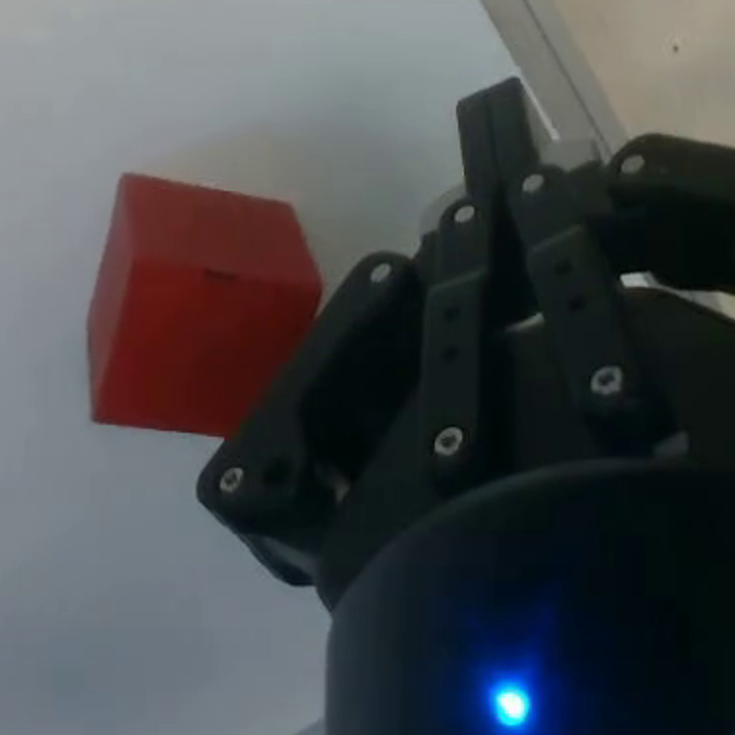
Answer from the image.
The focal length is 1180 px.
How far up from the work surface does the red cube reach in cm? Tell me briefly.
As it sits, the red cube is 5 centimetres tall.
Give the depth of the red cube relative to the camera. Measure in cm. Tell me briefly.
Seen from the camera, the red cube lies at a depth of 29 centimetres.
